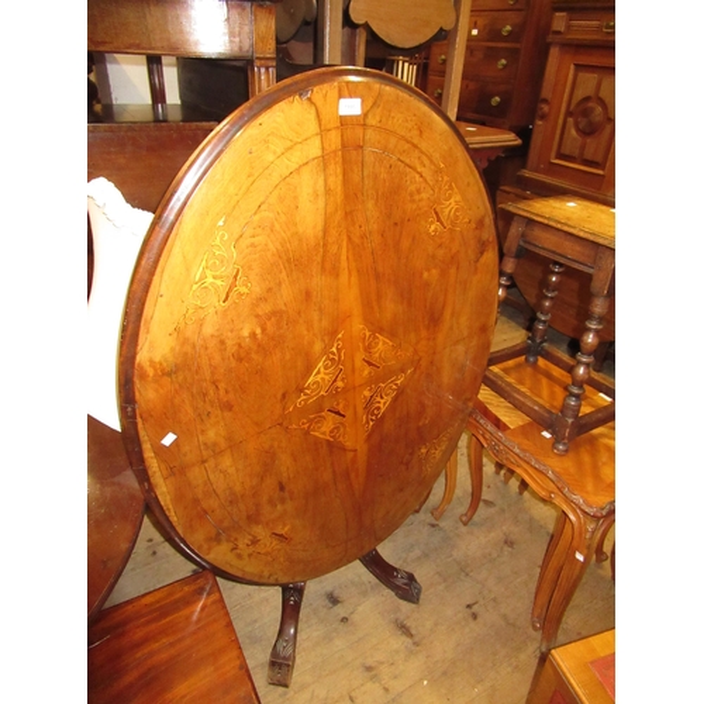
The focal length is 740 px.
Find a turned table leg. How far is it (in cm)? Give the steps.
Pixel: (585, 351)
Edge pixels: (559, 454), (611, 249)
Size in the image = sqrt((611 - 559)**2 + (454 - 249)**2) = 211 px
Physical size ~ 44.5 cm
Depth = focal length * physical size / size in the image = 740 * 44.5 / 211 = 156.1 cm
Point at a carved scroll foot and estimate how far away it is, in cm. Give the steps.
Pixel: (286, 635)
Edge pixels: (279, 686), (296, 582)
Size in the image = sqrt((296 - 279)**2 + (686 - 582)**2) = 105 px
Physical size ~ 23.8 cm
Depth = focal length * physical size / size in the image = 740 * 23.8 / 105 = 167.7 cm
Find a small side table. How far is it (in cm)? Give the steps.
Pixel: (575, 249)
Edge pixels: (561, 196), (561, 452)
Size in the image = 452 - 196 = 256 px
Physical size ~ 56.0 cm
Depth = focal length * physical size / size in the image = 740 * 56.0 / 256 = 161.9 cm
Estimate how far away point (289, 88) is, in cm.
109.9
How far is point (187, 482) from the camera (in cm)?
122.6
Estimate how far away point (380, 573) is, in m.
1.858
